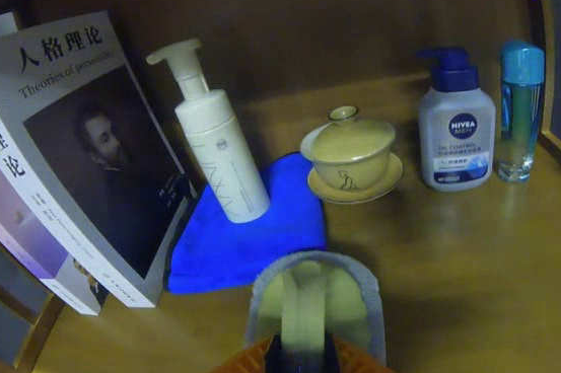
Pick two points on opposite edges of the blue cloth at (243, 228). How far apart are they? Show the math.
True span ≈ 13.2 cm
Edges: (171, 257), (319, 199)
Apparent span = √((319 - 171)² + (257 - 199)²) = 159 px
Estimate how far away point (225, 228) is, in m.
0.272
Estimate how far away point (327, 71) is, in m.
0.291
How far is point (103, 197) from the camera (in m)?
0.210
